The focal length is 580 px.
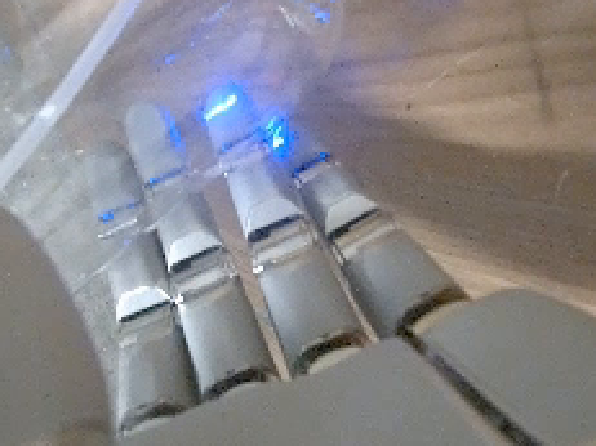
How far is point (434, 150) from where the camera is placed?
186 millimetres

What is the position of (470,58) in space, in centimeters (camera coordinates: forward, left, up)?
(15.4, -4.2, 3.8)

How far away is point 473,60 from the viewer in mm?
154

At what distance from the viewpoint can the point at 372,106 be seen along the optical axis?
0.197 m

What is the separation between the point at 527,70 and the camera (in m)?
0.143

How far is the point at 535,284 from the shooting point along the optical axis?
0.185m

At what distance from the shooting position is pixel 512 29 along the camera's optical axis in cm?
14.1

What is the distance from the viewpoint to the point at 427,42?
16.2 cm

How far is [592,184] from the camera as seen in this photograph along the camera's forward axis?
14.9cm

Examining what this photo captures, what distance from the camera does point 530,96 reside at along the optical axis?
14.7 centimetres
